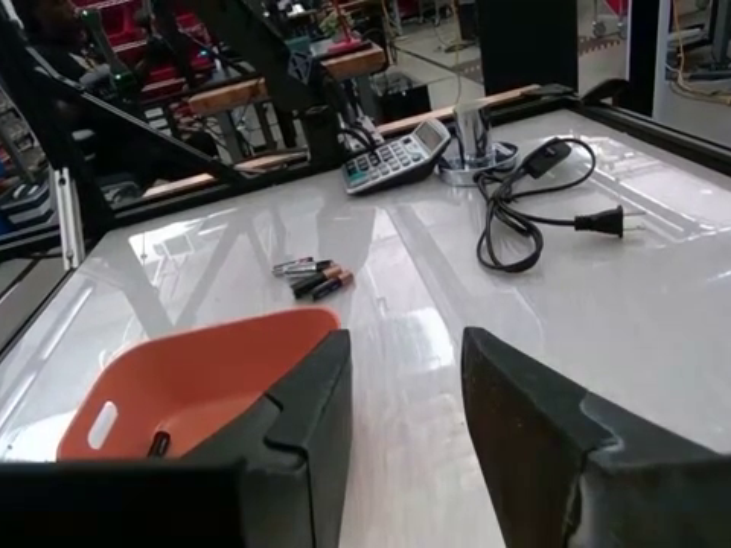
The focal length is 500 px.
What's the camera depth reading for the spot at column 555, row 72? around 2.927 meters
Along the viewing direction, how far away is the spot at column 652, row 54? around 2.322 meters
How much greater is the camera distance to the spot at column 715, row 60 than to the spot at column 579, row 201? around 2.882 meters
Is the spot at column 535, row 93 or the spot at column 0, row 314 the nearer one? the spot at column 0, row 314
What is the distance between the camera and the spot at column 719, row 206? around 0.407 meters
